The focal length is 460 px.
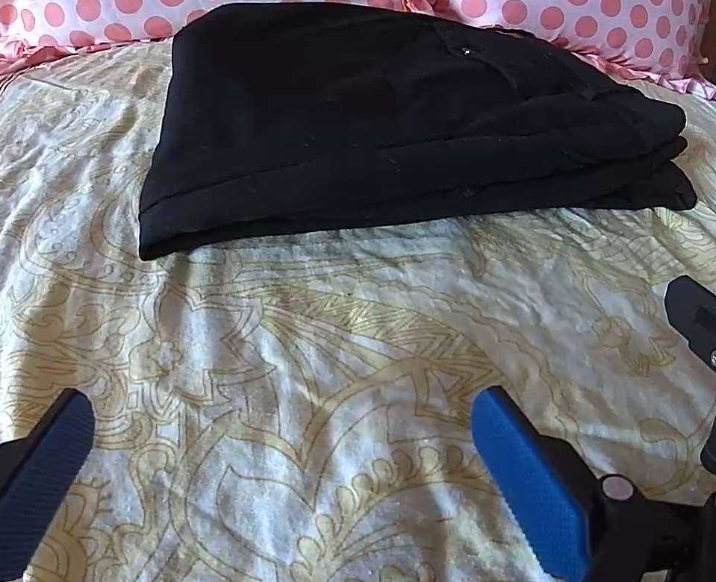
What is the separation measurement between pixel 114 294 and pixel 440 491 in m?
0.137

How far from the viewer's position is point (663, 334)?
0.171 metres

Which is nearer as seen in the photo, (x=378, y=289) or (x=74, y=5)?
(x=378, y=289)

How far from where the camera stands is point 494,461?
102 mm

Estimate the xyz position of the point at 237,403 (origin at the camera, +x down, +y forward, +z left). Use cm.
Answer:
(3.5, 13.7, 3.7)

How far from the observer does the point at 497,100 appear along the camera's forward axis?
232mm

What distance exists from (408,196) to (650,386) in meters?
0.127

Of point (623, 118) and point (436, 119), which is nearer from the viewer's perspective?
point (436, 119)

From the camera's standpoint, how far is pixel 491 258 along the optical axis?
0.630 feet

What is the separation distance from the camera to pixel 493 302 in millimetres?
174

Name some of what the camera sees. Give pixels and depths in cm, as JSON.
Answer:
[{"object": "bed", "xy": [212, 376], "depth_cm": 14.2}]

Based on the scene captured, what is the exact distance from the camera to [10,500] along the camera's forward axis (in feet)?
0.191

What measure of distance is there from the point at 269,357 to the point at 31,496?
9.3 cm

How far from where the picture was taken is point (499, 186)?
0.641ft

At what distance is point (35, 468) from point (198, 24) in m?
0.261

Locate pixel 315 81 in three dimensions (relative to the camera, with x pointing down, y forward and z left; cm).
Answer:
(-10.8, 21.9, 1.9)

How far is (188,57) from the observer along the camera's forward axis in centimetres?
20.8

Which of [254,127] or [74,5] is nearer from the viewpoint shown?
[254,127]
